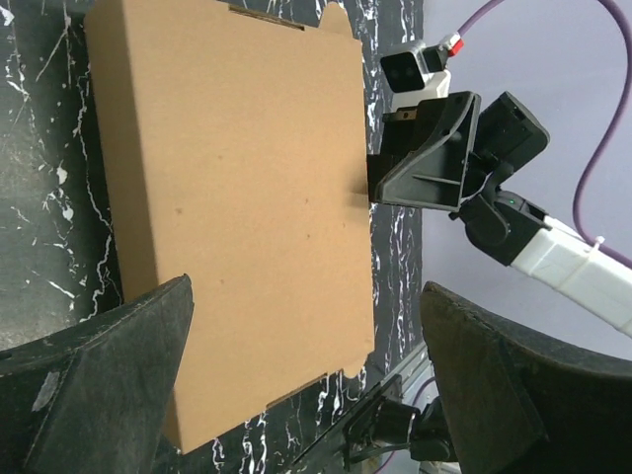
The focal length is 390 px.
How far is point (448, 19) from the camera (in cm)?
76.9
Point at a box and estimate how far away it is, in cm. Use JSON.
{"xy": [231, 108], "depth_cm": 23.7}
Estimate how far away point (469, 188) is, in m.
0.355
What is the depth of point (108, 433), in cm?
8.8
